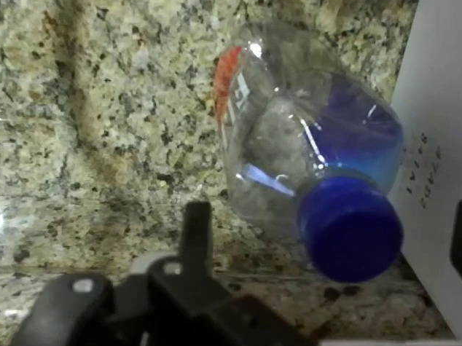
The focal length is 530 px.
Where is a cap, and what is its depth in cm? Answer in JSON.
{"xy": [350, 229], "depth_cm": 16.1}
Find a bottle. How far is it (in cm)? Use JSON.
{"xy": [312, 136], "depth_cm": 18.8}
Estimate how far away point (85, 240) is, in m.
0.30
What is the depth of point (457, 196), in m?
0.24
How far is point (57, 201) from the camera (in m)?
0.33
